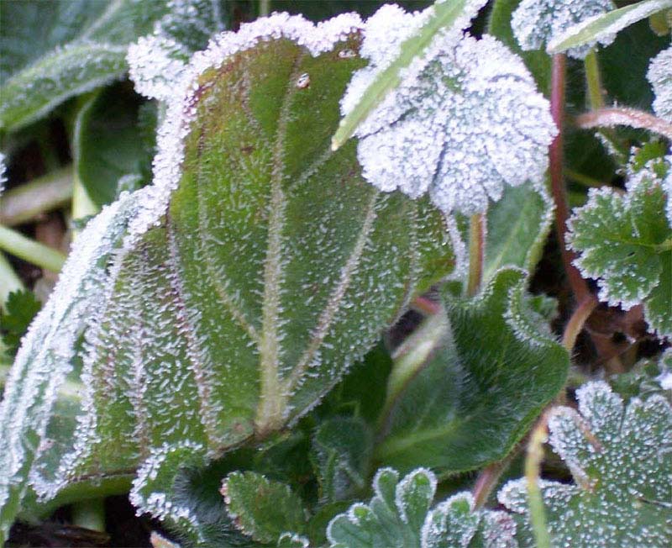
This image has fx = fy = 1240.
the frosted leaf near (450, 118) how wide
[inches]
1.3 inches

